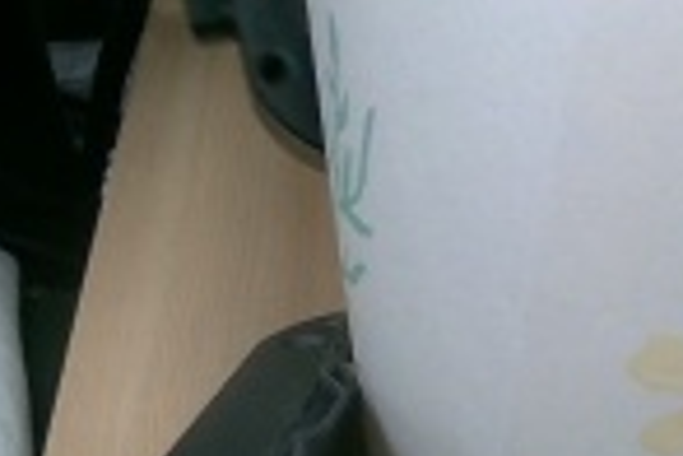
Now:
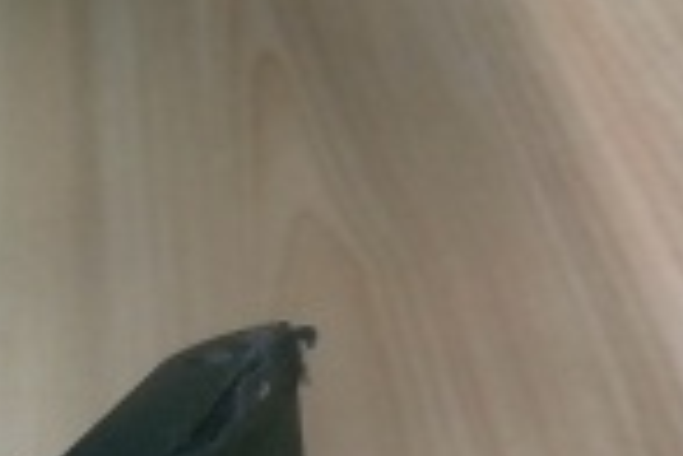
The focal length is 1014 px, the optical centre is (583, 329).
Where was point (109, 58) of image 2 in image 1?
hidden
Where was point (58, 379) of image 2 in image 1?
hidden
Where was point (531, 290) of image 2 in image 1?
out of view
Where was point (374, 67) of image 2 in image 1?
hidden
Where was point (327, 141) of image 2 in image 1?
hidden
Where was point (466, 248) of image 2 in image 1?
out of view
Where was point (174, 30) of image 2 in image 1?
hidden
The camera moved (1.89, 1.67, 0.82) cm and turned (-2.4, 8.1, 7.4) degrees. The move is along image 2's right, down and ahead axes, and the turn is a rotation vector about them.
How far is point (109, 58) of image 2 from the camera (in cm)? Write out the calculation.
In image 1: hidden, so can't triangulate
Depth ≈ 27.6 cm
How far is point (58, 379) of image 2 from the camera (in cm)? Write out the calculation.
In image 1: hidden, so can't triangulate
Depth ≈ 21.8 cm
